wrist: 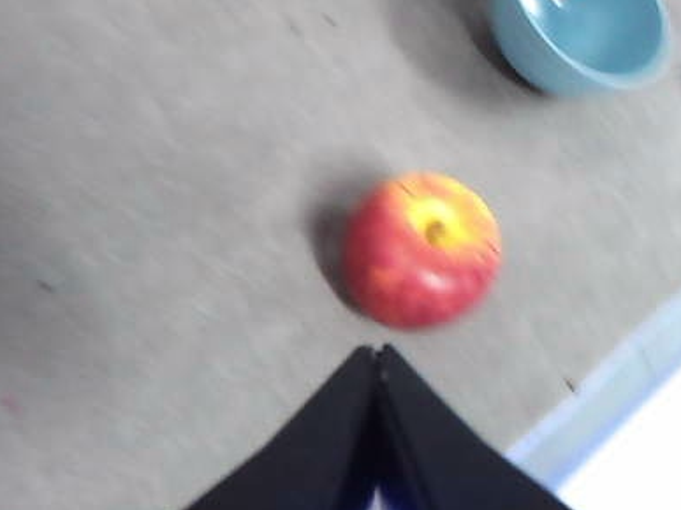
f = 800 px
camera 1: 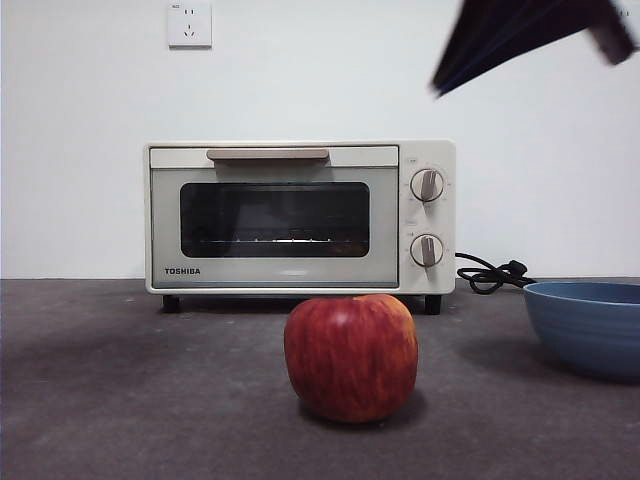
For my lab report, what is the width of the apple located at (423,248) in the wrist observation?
about 8 centimeters
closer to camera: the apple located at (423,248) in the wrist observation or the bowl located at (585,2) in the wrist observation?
the apple
